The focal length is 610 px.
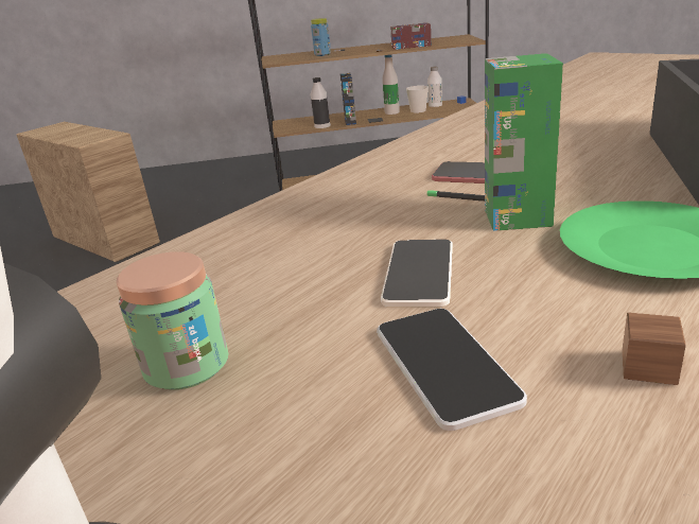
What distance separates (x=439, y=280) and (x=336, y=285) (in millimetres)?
111

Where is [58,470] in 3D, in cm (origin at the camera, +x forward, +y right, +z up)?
(27.6, -13.0, -9.3)

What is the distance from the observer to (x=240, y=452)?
1.457 feet

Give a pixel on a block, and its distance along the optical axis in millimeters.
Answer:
(652, 348), 447 millimeters

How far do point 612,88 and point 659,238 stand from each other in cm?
80.0

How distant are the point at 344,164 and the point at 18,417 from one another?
32.87 inches

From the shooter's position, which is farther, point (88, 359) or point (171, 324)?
point (171, 324)

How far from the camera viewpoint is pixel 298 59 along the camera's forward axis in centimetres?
225.3

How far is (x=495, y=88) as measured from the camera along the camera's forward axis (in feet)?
2.168

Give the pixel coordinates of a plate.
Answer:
[660, 239]

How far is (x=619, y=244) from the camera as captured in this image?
2.176 feet

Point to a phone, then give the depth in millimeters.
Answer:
(418, 274), 642 millimeters

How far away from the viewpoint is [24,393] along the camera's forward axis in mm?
241

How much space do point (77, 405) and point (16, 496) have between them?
0.042m

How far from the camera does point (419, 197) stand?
86.2 centimetres

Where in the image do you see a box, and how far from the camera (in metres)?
[521,140], 0.685 metres

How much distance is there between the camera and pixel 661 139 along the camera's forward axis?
940mm

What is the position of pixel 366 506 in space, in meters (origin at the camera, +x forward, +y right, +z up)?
(0.387, 0.011, -0.157)

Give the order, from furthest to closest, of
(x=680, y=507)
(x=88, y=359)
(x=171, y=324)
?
(x=171, y=324), (x=680, y=507), (x=88, y=359)

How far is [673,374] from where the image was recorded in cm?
45.1
